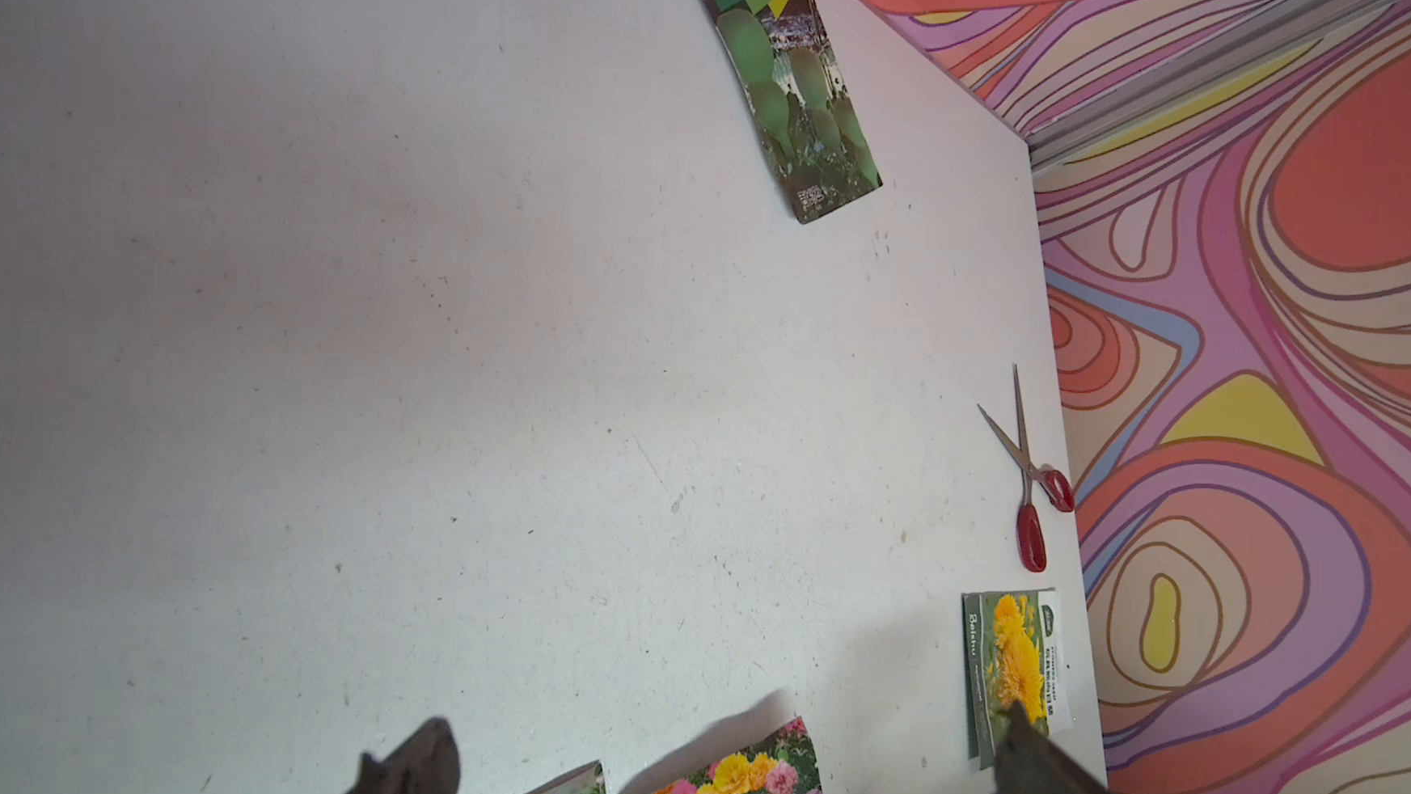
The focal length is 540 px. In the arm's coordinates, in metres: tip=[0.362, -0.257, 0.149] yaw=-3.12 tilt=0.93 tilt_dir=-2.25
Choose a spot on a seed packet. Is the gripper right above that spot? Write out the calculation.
Seed packet: at (761, 7)
Where the gripper would land: (476, 651)
Error right in the picture ≈ 0.135 m
Error up in the picture ≈ 0.337 m
Picture right, in the arm's axes = (cos(yaw), sin(yaw)) = (cos(-3.12), sin(-3.12)) = (-1.000, -0.022)
Picture up, in the arm's axes = (-sin(yaw), cos(yaw)) = (0.022, -1.000)
Move = error right * picture right + error up * picture up = 0.135 * (-1.000, -0.022) + 0.337 * (0.022, -1.000) = (-0.128, -0.340) m
New position = tip + move = (0.362, -0.257) + (-0.128, -0.340) = (0.234, -0.597) m
Length of the move = sqrt((-0.128)^2 + (-0.340)^2) = 0.363 m
Lined up (within 0.02 m)? 0.363 >= 0.02, so no
